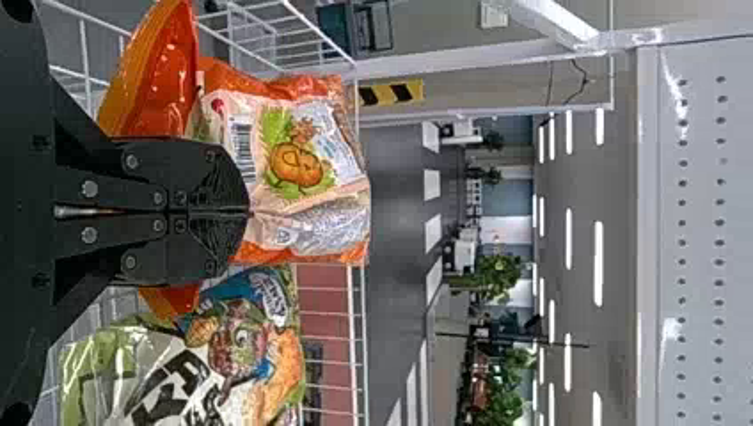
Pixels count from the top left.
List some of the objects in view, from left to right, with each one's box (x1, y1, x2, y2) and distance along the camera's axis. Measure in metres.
1. green snack bag: [60, 266, 305, 426]; 0.269 m
2. white perforated metal panel: [655, 39, 753, 424]; 0.309 m

